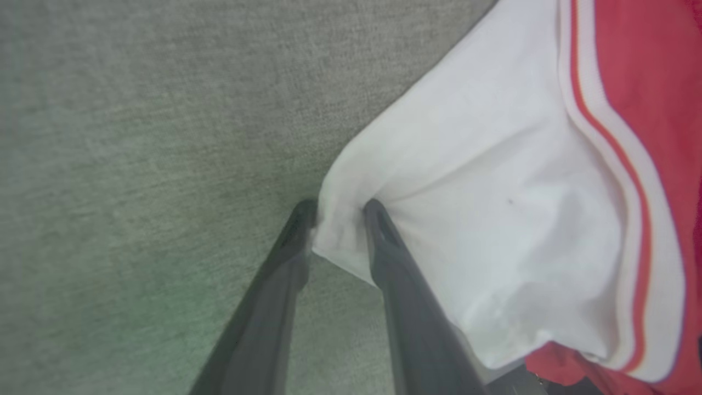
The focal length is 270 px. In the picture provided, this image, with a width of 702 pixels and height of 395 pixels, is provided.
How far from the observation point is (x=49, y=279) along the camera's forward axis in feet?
0.24

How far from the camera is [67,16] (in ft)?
0.18

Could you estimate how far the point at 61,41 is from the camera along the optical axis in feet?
0.19

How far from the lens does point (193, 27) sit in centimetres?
6.5

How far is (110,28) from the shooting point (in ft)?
0.20
